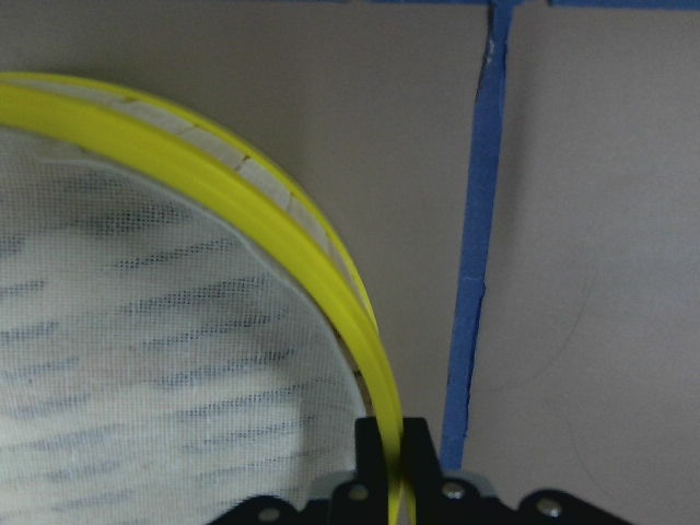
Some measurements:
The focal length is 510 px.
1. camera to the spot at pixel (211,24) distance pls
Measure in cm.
Roughly 16.1 cm.
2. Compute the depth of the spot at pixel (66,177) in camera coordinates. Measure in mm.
Around 148 mm.
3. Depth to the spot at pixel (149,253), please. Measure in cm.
16.2 cm from the camera.
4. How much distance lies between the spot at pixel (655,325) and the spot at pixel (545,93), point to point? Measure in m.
Around 0.100 m.
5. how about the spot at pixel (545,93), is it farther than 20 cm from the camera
No
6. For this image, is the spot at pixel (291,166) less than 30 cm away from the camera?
Yes
